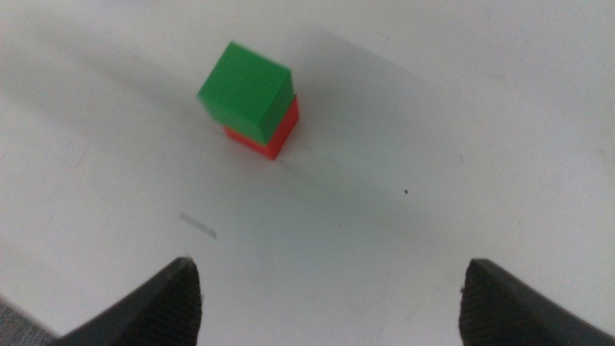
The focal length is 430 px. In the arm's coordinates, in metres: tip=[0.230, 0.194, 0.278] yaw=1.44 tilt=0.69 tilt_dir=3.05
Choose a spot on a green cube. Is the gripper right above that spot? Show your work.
Green cube: pixel (246, 94)
Where the gripper would land: (326, 311)
Gap right in the picture ~ -0.058 m
Gap up in the picture ~ 0.147 m
Picture right, in the arm's axes = (cos(yaw), sin(yaw)) = (cos(1.44), sin(1.44)) = (0.130, 0.991)
Picture up, in the arm's axes = (-sin(yaw), cos(yaw)) = (-0.991, 0.130)
Move = gap right * picture right + gap up * picture up = -0.058 * (0.130, 0.991) + 0.147 * (-0.991, 0.130) = (-0.153, -0.038) m
Goal = tip + move = (0.230, 0.194) + (-0.153, -0.038) = (0.077, 0.156) m
Distance to move = sqrt((-0.153)**2 + (-0.038)**2) = 0.158 m
Lined up (within 0.02 m)? 0.158 >= 0.02, so no
